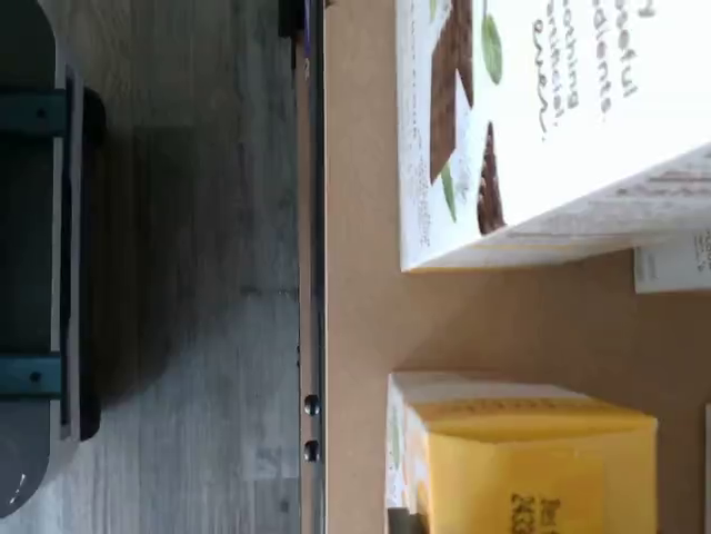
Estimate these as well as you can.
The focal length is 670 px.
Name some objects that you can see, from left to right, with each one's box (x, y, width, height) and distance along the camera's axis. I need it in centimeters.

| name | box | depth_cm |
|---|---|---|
| white box | [397, 0, 314, 270] | 11.2 |
| white box | [634, 228, 77, 66] | 23.7 |

